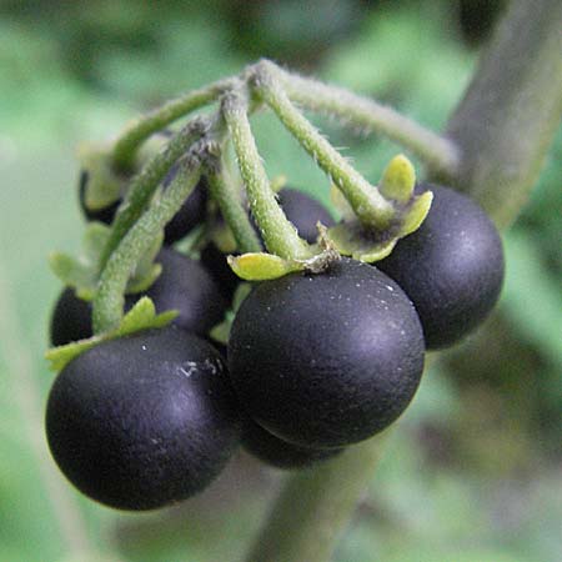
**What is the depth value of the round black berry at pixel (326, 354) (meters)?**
0.057 m.

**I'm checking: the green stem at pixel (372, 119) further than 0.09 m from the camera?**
No.

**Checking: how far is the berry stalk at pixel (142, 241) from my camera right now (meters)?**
0.062 m.

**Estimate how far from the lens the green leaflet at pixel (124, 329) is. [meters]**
0.063 m.

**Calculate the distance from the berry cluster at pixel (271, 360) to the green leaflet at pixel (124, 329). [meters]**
0.008 m.

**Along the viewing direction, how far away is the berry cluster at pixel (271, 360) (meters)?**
0.057 m.

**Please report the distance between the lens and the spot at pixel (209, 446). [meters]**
0.060 m.

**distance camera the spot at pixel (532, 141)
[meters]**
0.071 m.

